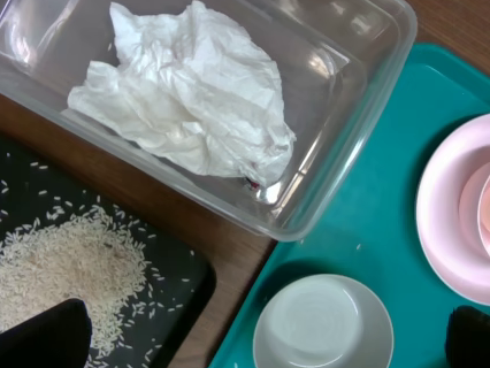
how far is the bowl at (323, 335) off the gripper centerline, left or right (inches)? Roughly is fine.
Answer:
2 right
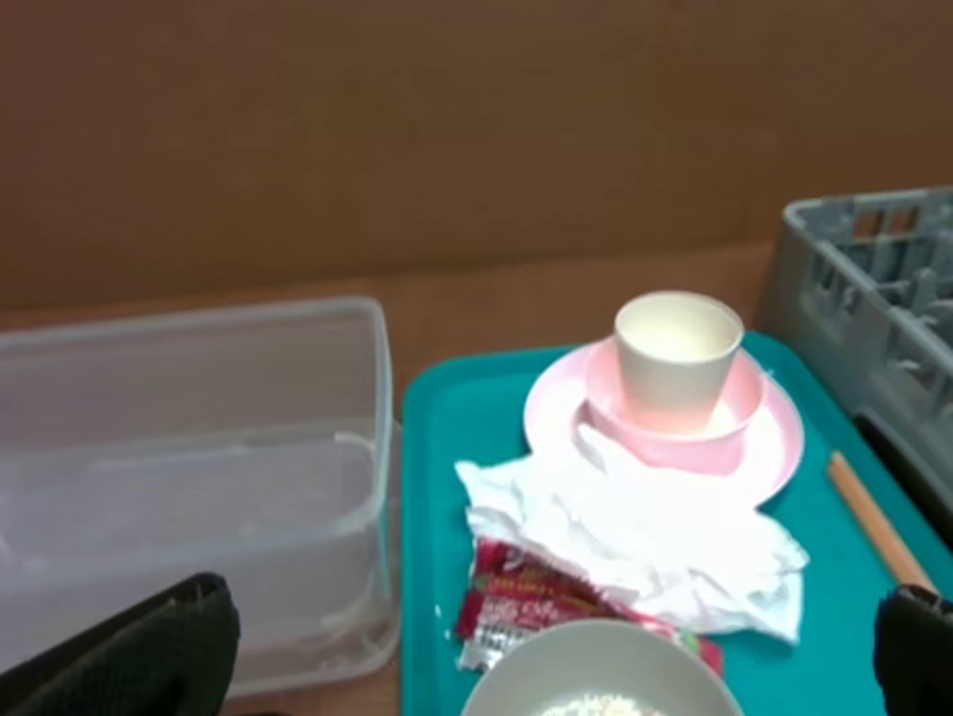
how far is the pink plate at (760, 475) off the gripper centerline, left or right (inches)? Roughly is fine.
Answer:
5 right
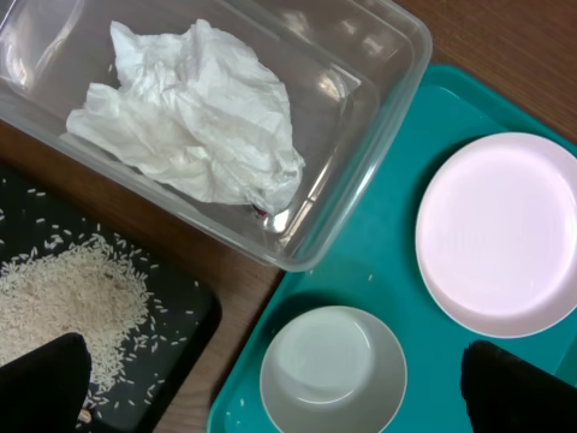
how far is the bowl at (333, 368) off the gripper centerline, left or right (inches)? Roughly is fine.
Answer:
2 right
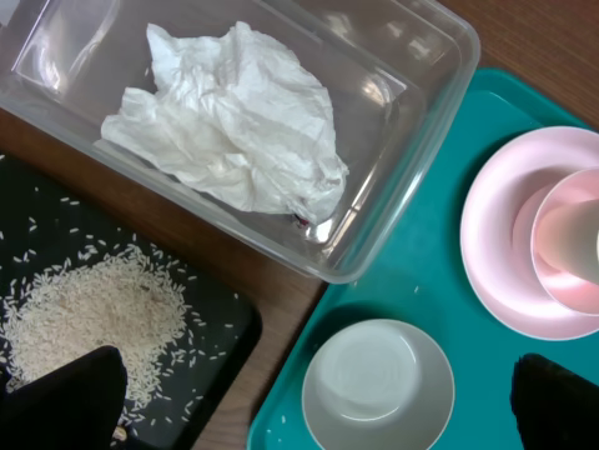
how far is the pink plate at (557, 150) off the gripper centerline, left or right (inches)? Roughly is fine.
Answer:
8 right
